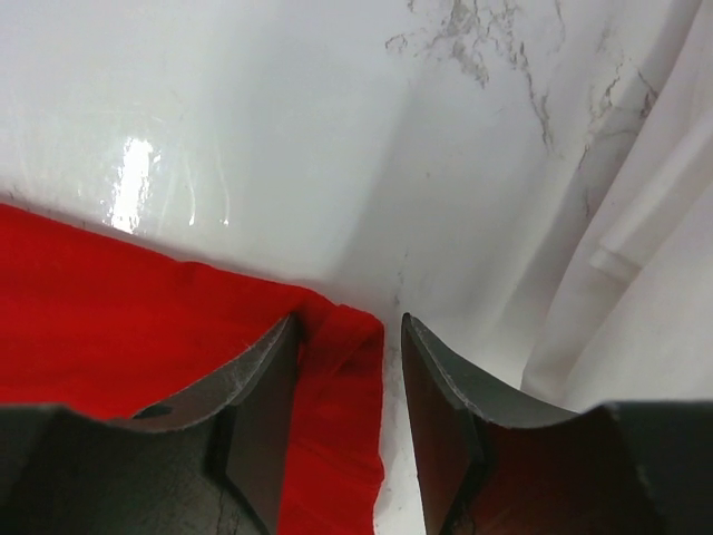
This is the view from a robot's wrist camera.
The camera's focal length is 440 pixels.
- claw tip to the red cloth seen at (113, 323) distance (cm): 8.2
